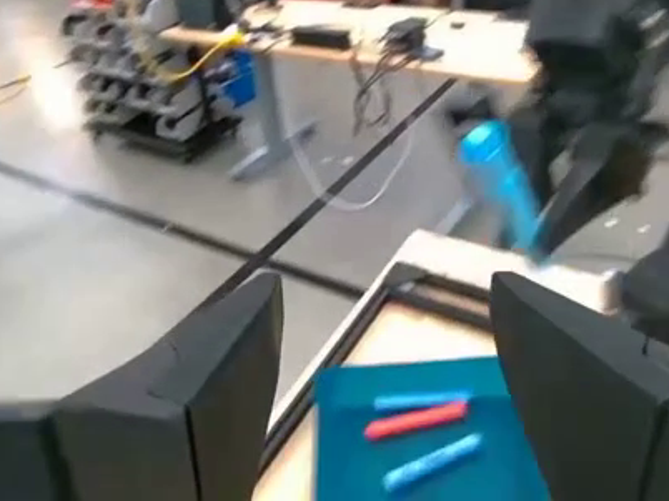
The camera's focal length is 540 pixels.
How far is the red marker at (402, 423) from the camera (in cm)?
65.9
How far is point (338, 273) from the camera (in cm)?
227.7
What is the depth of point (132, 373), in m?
0.066
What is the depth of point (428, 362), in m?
0.662
